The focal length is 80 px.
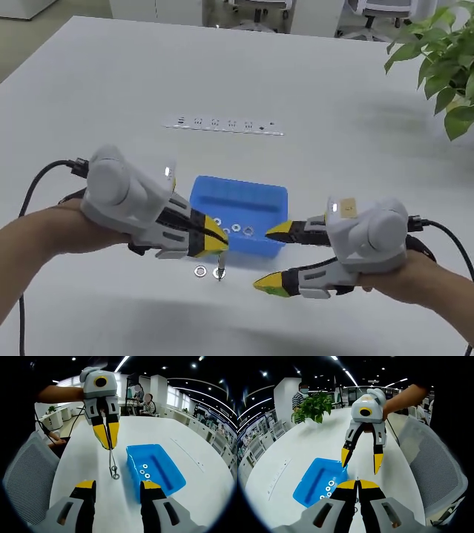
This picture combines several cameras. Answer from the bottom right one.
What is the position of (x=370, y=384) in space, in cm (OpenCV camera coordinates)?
(102.4, -452.8, 449.5)

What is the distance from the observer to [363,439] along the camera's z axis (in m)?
0.444

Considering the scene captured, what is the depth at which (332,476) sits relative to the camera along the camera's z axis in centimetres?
24.7

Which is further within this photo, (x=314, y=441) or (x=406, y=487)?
(x=314, y=441)

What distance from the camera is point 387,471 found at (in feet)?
0.836

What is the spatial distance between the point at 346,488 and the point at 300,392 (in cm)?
169.9

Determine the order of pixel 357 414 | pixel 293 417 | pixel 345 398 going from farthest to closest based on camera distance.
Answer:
pixel 345 398 → pixel 293 417 → pixel 357 414

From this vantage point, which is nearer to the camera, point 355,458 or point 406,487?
point 406,487

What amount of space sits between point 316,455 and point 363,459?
0.748 feet

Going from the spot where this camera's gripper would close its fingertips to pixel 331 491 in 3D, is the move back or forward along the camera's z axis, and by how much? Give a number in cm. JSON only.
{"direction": "forward", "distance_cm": 8.2}

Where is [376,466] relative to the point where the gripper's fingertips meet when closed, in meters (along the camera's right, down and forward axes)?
(0.040, -0.009, 0.056)

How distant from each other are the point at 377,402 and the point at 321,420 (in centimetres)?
53.3

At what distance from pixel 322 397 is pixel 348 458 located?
0.630m

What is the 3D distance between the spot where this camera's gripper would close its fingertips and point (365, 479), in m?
0.133

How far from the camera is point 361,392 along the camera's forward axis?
5.067 meters

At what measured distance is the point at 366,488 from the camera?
3.21 inches

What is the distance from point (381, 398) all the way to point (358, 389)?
20.858ft

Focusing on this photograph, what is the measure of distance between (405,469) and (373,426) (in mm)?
209

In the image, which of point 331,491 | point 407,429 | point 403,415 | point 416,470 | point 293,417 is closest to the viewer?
point 331,491

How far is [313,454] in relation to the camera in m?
0.351

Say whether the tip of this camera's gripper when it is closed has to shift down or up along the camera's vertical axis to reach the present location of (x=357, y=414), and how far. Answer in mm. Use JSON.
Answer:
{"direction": "up", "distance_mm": 131}

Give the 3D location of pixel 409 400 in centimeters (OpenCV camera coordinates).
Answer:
(19.3, -16.5, 20.3)

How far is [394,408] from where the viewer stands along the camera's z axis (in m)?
0.238

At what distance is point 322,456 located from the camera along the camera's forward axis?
33.8 cm

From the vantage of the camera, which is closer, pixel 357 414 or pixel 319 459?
pixel 357 414

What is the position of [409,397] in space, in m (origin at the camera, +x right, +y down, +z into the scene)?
(0.189, -0.175, 0.198)

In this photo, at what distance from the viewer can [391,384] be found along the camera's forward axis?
407.9 centimetres
